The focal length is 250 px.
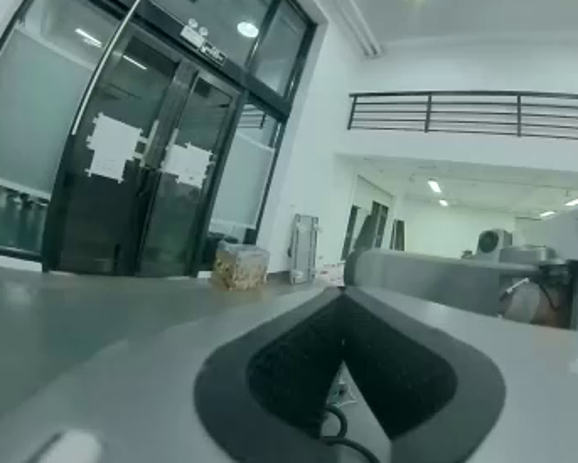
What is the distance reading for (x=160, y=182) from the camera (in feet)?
8.706

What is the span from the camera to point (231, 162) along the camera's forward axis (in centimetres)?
333.8

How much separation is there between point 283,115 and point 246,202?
1460 millimetres

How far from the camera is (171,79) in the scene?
2329mm

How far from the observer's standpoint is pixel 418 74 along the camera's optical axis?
351.2 cm

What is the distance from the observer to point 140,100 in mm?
2207

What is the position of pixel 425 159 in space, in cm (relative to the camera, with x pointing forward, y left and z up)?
(334.8, -205.0, 103.6)

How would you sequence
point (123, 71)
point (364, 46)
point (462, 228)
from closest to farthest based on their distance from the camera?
1. point (123, 71)
2. point (364, 46)
3. point (462, 228)

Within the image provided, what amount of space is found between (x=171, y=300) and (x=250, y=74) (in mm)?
2782

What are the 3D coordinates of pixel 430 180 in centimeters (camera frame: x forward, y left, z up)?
(466.8, -292.5, 95.8)

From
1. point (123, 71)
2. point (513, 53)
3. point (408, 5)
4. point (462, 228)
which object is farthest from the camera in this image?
point (462, 228)

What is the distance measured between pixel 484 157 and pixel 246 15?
12.971 ft

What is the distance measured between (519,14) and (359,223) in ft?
18.815

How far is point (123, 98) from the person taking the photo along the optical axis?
2.085 metres

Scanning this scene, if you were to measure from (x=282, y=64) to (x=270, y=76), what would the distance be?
0.351m

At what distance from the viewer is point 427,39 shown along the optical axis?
335.9 centimetres

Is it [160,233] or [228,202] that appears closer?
[160,233]

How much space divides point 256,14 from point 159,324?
3869 mm

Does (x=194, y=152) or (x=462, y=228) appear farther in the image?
(x=462, y=228)

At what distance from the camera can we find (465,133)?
9.645 ft

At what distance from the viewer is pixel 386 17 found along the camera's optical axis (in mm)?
3372

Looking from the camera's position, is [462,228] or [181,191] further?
[462,228]

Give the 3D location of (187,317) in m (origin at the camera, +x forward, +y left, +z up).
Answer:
(2.282, 0.889, -0.771)
